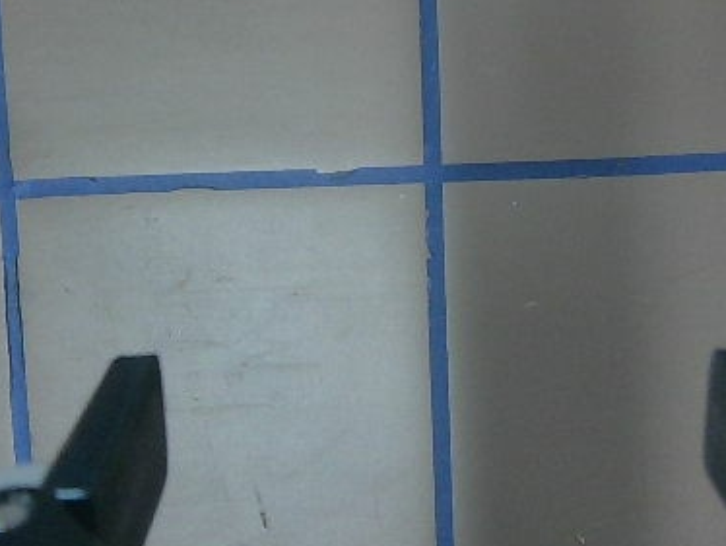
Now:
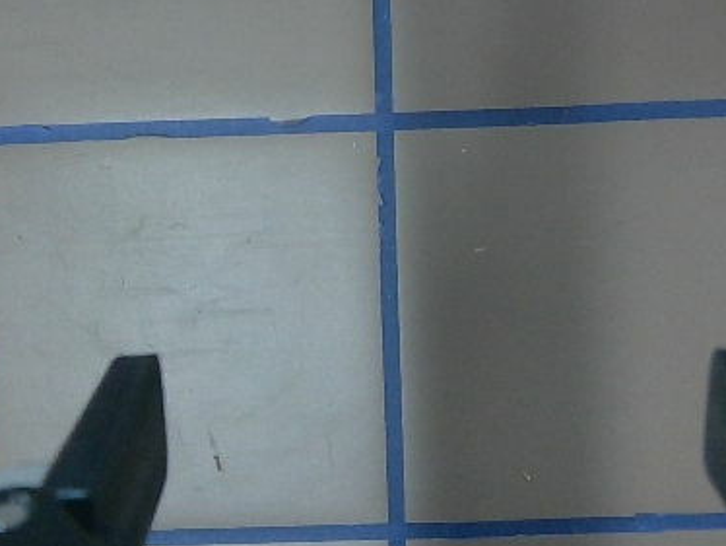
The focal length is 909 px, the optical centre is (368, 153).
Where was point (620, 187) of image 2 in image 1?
[676, 241]
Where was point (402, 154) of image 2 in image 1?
[451, 207]
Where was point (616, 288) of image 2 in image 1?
[673, 345]
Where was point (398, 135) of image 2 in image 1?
[447, 187]
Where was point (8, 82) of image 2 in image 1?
[56, 134]
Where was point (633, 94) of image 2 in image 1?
[690, 145]
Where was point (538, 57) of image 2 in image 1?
[591, 107]
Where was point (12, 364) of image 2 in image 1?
[58, 416]
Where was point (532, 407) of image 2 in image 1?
[586, 466]
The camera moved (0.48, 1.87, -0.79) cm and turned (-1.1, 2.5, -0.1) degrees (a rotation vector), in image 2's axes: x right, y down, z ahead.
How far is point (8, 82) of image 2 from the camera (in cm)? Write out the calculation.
In image 1: (56, 134)
Lens distortion: small
Without the rotation = (56, 134) rotated by (1.1, -2.5, 0.1) degrees = (11, 115)
Parallax in y = 115 - 82 = 33 px
Pixels from centre = 115 - 153 = -38 px
Depth = (focal length * move down - pixels from centre * move ahead) / parallax = (909 * 1.87 - (-38) * (-0.79)) / 33 = (1699.83 - 30.02) / 33 = 1669.81 / 33 = 50.6 cm
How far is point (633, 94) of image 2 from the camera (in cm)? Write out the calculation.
In image 1: (690, 145)
Lens distortion: small
Without the rotation = (690, 145) rotated by (1.1, -2.5, 0.1) degrees = (646, 128)
Parallax in y = 128 - 94 = 34 px
Pixels from centre = 128 - 153 = -25 px
Depth = (focal length * move down - pixels from centre * move ahead) / parallax = (909 * 1.87 - (-25) * (-0.79)) / 34 = (1699.83 - 19.75) / 34 = 1680.08 / 34 = 49.4 cm
